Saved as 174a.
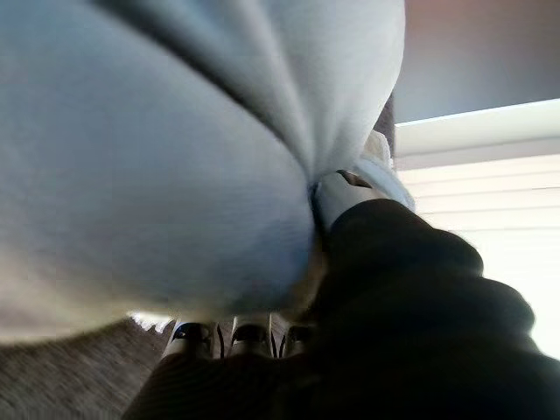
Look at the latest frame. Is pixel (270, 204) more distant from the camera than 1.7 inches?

Yes.

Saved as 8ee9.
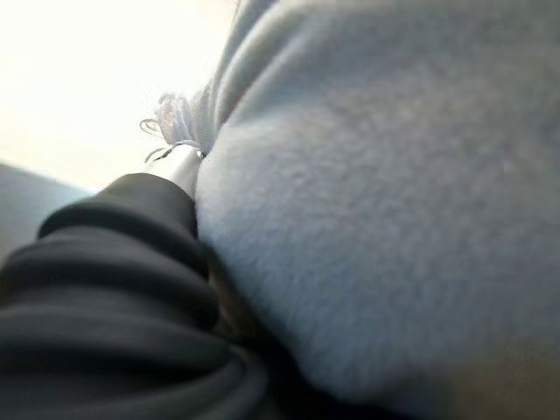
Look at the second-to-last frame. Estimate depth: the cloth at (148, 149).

About 2.4 inches.

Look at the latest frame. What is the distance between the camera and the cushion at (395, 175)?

About 1.9 inches.

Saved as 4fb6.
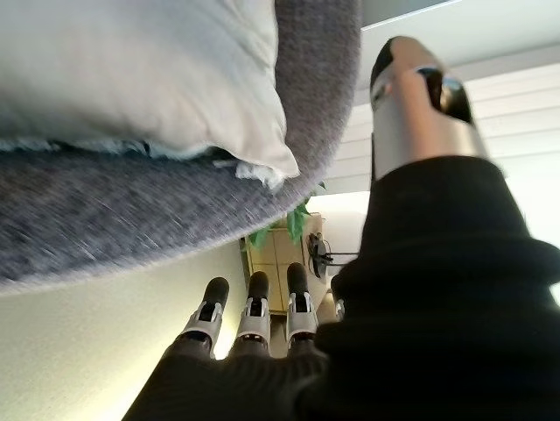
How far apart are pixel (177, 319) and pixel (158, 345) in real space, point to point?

About 4.5 inches.

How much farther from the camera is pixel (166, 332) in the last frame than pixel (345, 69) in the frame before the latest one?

39.0 inches.

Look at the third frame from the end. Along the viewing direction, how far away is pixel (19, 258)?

About 2.4 inches.

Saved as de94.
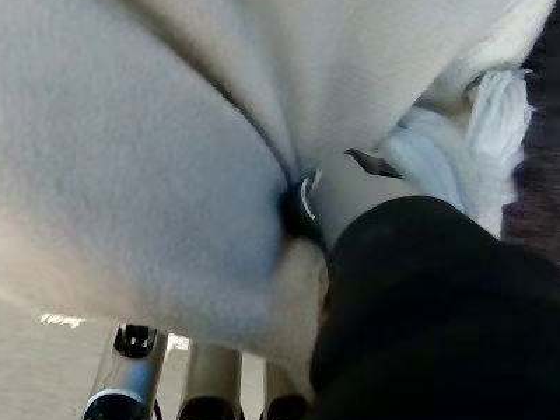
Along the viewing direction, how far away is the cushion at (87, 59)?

About 2.7 inches.

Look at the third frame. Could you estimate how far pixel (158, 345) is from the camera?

About 39.8 inches.

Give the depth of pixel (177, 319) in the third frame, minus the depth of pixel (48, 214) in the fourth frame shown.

40.5 inches.

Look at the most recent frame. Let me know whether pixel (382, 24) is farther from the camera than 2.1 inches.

Yes.

